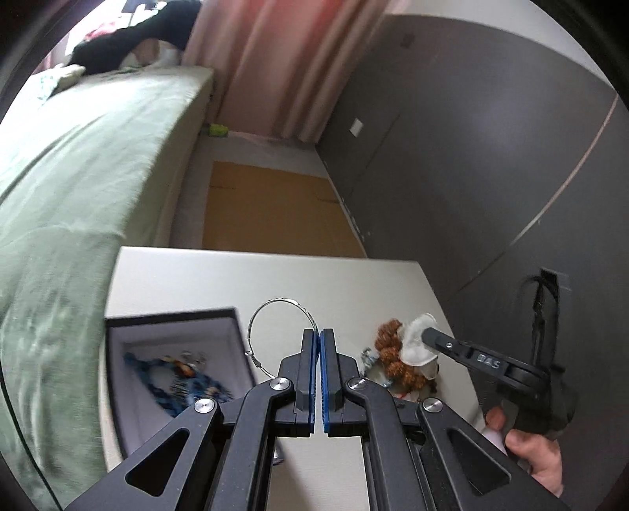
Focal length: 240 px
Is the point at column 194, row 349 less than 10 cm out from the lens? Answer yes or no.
no
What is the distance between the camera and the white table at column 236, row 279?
approx. 24.3 cm
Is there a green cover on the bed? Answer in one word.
Yes
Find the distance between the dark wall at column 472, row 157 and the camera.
approx. 57.5 cm
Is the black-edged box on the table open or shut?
The black-edged box is open.
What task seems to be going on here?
A gripper is holding a thin metal ring, seemingly to put jewelry into or take it out of a box.
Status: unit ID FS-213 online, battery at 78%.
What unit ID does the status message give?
FS-213
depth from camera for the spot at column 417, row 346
approx. 23.3 cm
